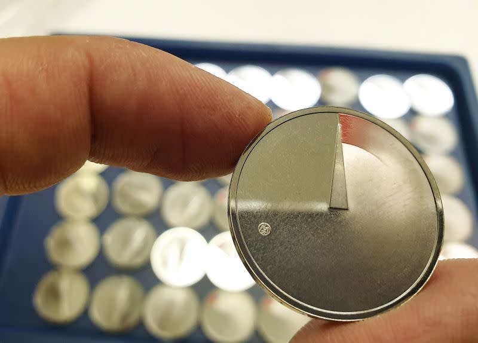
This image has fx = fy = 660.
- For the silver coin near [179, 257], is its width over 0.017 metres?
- Yes.
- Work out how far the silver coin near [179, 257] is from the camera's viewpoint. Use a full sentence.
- From where the picture was taken, the silver coin near [179, 257] is about 0.354 metres away.
